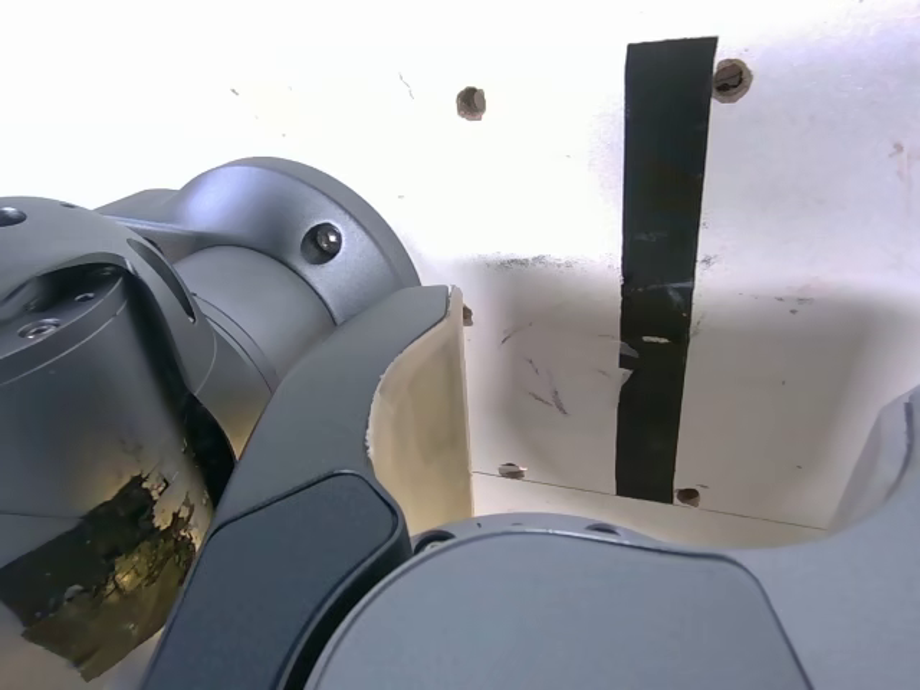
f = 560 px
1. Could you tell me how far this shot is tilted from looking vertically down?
Around 37°
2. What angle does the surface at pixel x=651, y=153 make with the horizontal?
Around 0°
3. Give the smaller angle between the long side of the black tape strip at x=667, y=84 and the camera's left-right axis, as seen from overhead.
Around 83°
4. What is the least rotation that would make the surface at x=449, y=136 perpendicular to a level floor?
Around 90°
